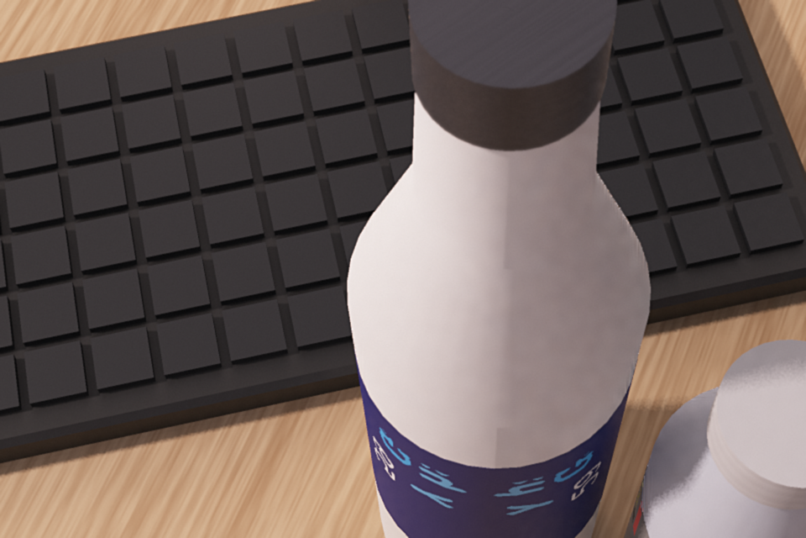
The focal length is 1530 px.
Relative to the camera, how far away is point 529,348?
27.5 centimetres

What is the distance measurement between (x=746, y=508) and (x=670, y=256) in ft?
0.485

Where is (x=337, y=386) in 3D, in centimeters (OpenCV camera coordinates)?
(-1.9, 3.4, 43.8)

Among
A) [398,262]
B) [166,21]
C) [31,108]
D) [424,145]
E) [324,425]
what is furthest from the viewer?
[166,21]

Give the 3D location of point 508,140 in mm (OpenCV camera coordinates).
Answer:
(16, -19, 226)

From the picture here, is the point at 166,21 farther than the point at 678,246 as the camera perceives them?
Yes

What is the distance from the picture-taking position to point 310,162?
458 mm

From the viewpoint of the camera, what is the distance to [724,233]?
443 mm

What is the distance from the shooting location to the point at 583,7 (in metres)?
0.219

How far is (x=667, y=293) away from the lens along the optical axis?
0.438m

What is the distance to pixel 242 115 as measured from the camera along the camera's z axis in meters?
0.470

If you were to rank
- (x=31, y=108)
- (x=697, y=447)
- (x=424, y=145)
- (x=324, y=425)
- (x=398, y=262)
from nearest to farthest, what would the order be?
(x=424, y=145) → (x=398, y=262) → (x=697, y=447) → (x=324, y=425) → (x=31, y=108)

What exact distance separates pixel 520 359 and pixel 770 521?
0.066 metres

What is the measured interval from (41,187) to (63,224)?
0.013m

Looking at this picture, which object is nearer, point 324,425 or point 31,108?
point 324,425

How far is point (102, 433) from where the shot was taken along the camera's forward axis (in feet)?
1.416

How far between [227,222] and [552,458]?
0.170m

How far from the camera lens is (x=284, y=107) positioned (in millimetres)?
468

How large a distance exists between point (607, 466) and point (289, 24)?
197 millimetres

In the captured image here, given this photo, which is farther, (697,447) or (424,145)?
(697,447)

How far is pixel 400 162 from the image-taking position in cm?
45.7

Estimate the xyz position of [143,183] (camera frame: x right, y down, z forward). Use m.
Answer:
(-0.078, -0.025, 0.457)
